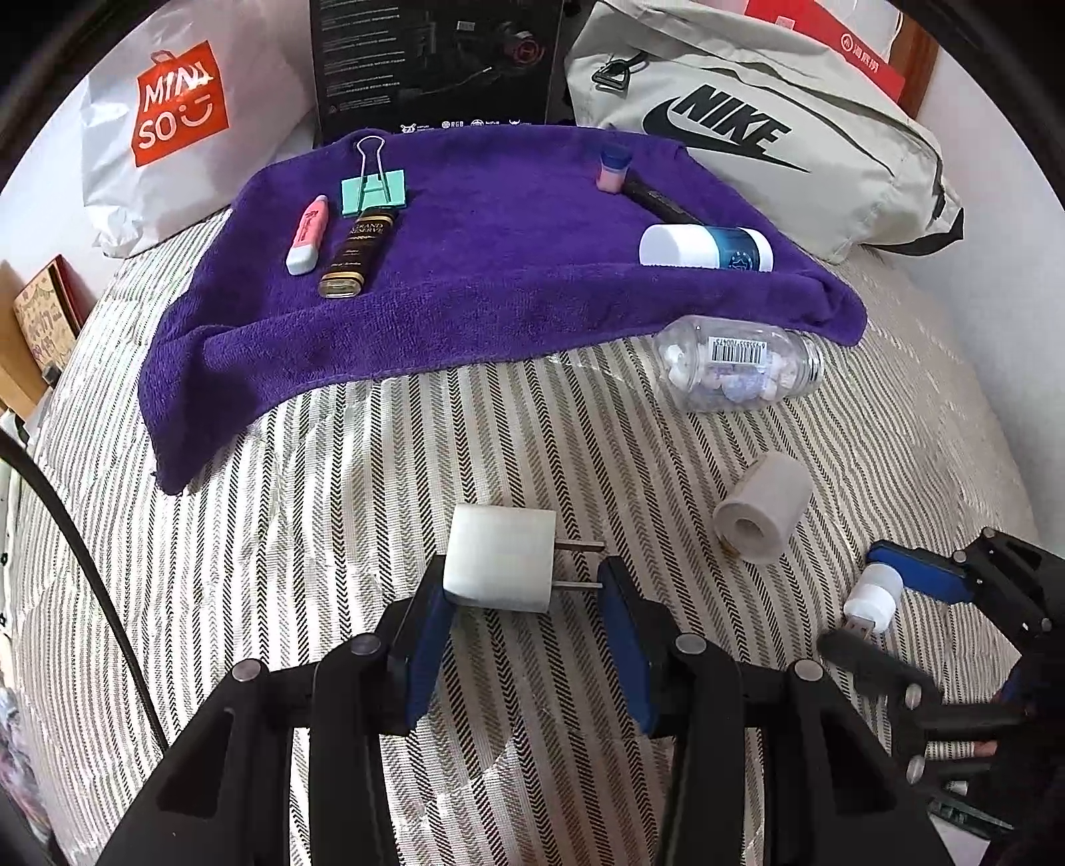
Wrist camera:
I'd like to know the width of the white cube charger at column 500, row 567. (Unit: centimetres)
2.8 cm.

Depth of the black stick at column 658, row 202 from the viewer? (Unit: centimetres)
22.8 cm.

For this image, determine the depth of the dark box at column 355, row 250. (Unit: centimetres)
17.6 cm.

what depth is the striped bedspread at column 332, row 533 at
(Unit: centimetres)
12.8 cm.

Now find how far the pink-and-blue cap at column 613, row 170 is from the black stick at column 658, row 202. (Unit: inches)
1.5 in.

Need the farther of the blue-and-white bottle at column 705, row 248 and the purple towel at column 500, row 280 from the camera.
The blue-and-white bottle.

